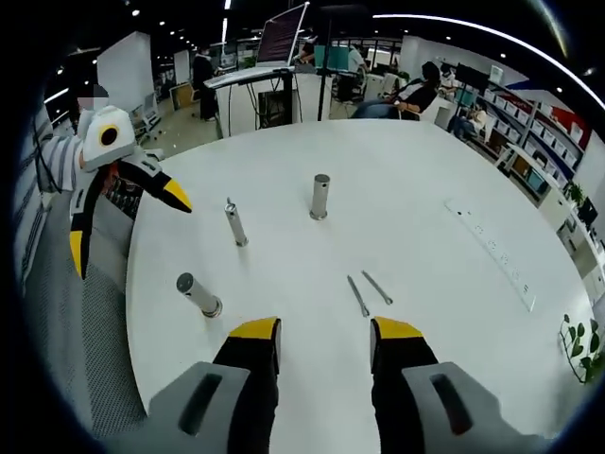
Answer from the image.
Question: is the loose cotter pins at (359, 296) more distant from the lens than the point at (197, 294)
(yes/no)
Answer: Yes.

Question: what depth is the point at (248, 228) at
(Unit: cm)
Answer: 26.8

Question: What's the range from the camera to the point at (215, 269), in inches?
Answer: 8.8

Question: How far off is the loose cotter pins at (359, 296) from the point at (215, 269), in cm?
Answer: 17.5

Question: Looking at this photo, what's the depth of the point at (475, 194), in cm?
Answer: 38.5

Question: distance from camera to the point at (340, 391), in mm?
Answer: 145

